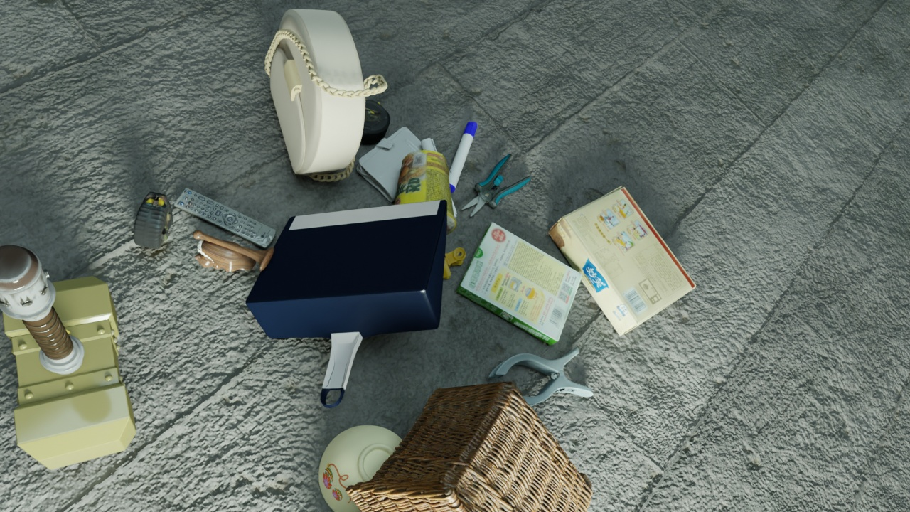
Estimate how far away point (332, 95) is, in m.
0.861
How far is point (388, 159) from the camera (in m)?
0.999
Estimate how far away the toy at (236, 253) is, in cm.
84.8
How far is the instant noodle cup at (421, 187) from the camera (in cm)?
95.9
